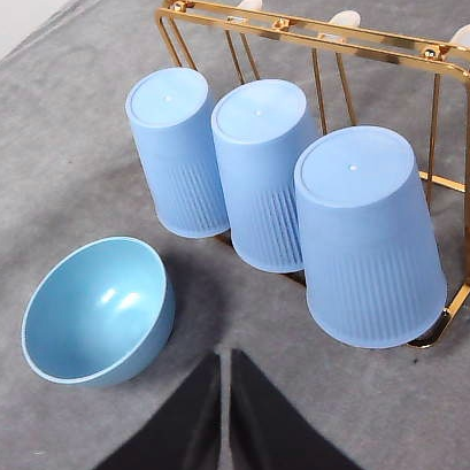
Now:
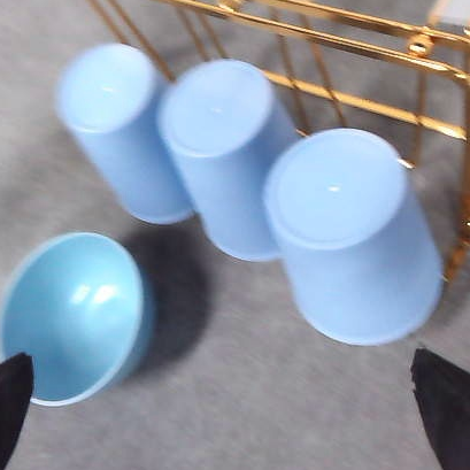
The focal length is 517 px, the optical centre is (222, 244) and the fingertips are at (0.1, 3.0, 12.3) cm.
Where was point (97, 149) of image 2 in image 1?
[150, 149]
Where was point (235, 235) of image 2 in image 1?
[260, 237]
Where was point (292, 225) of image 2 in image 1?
[315, 191]
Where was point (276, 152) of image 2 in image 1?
[306, 145]
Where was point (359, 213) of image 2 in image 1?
[372, 183]
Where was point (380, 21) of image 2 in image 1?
[399, 37]
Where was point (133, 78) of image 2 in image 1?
[190, 90]
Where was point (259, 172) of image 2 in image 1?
[289, 166]
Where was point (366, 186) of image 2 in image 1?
[379, 164]
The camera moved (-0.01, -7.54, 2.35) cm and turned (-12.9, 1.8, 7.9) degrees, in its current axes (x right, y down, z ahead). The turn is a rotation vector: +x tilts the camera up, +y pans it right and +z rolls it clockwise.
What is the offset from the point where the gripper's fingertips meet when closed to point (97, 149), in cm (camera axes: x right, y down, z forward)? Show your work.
Match in image 1: (150, 149)
Lens distortion: small
With the camera's turn undone = (150, 149) rotated by (12.9, -1.8, -7.9) degrees = (106, 34)
Shift in y = 34 - 149 = -115 px
Pixels from centre = 34 - 244 = -210 px
Depth = (focal length * move down - pixels from centre * move ahead) / shift = (517 * (-7.54) - (-210) * 2.35) / (-115) = (-3898.18 - (-493.5)) / (-115) = -3404.68 / (-115) = 29.6 cm
Right of the camera = (x - centre x) * depth / focal length = (97 - 222) * 29.6 / 517 = -7.2 cm
Down from the camera = (y - centre y) * depth / focal length = (149 - 244) * 29.6 / 517 = -5.4 cm
From the fingertips = (right, down, depth) - fingertips = (-7.2, -5.4, 29.6) - (0.1, 3.0, 12.3) = (-7.3, -8.4, 17.3) cm
Between the fingers? no
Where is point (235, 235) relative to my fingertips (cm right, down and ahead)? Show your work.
Match in image 1: (260, 237)
Lens distortion: small
With the camera's turn undone = (260, 237) rotated by (12.9, -1.8, -7.9) degrees = (235, 114)
Shift in y = 114 - 235 = -121 px
Pixels from centre = 114 - 244 = -130 px
Depth = (focal length * move down - pixels from centre * move ahead) / shift = (517 * (-7.54) - (-130) * 2.35) / (-121) = (-3898.18 - (-305.5)) / (-121) = -3592.68 / (-121) = 29.7 cm
Right of the camera = (x - centre x) * depth / focal length = (235 - 222) * 29.7 / 517 = 0.7 cm
Down from the camera = (y - centre y) * depth / focal length = (235 - 244) * 29.7 / 517 = -0.5 cm
From the fingertips = (right, down, depth) - fingertips = (0.7, -0.5, 29.7) - (0.1, 3.0, 12.3) = (0.6, -3.5, 17.4) cm
Between the fingers? no
